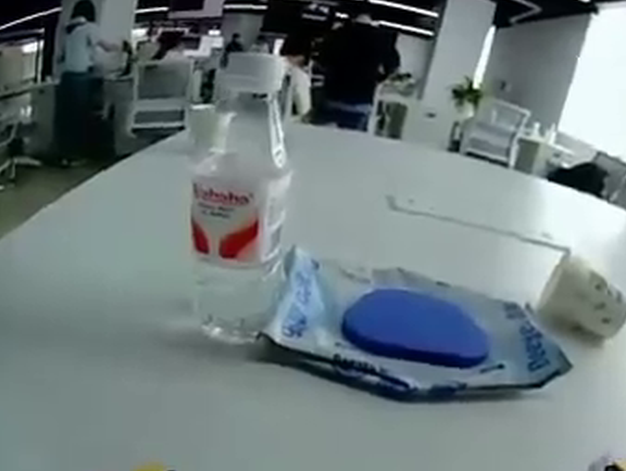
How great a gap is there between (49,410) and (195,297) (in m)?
0.144

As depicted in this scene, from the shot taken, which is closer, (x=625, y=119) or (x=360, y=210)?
(x=360, y=210)

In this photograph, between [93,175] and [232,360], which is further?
[93,175]

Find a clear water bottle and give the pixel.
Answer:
[239,203]

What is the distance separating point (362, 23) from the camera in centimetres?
235.6

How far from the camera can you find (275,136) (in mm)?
207

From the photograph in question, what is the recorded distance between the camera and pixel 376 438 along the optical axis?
19.1 centimetres

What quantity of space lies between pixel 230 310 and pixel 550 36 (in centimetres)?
566.0

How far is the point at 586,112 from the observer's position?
3.263 meters

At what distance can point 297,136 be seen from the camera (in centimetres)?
89.8

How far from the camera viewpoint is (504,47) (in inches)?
208.15

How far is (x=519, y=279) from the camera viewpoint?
0.395 meters

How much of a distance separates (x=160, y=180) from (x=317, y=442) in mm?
449

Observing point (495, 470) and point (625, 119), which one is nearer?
point (495, 470)

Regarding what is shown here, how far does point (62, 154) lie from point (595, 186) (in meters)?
4.250

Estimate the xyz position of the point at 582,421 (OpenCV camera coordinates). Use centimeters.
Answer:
(18.8, 12.6, 20.4)

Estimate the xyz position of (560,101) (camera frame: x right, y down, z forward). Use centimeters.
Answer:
(275.9, -172.0, 374.8)

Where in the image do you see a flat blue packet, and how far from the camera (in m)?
(415, 329), 0.267 m

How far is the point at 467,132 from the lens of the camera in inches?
120.72
